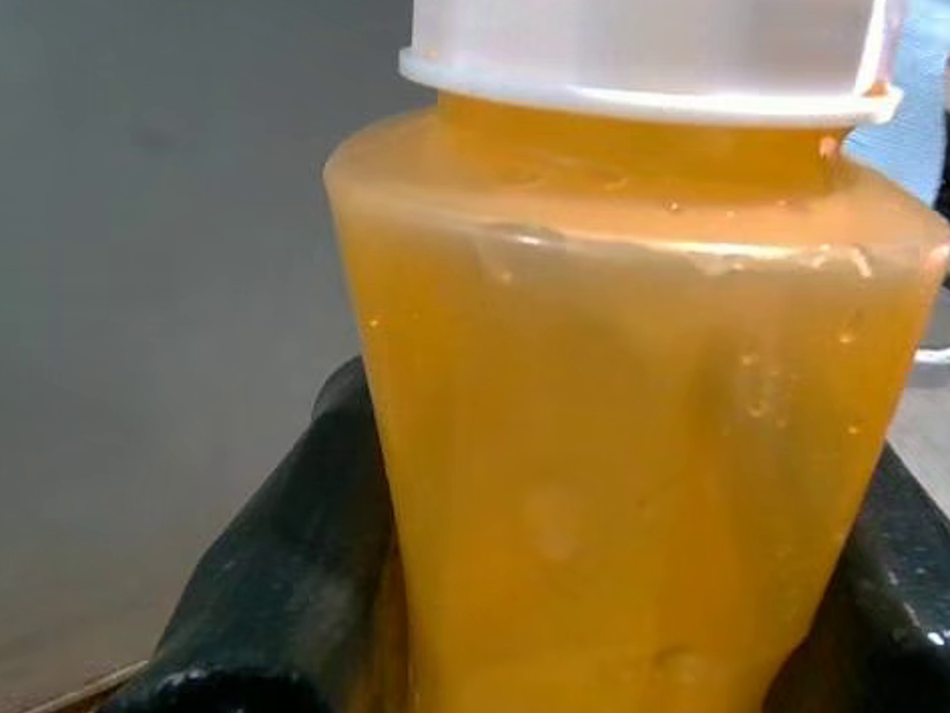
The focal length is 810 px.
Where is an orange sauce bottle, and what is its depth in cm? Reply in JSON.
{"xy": [633, 462], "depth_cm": 5.6}
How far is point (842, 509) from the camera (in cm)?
5.9
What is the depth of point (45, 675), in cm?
51.6
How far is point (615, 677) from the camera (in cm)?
6.4
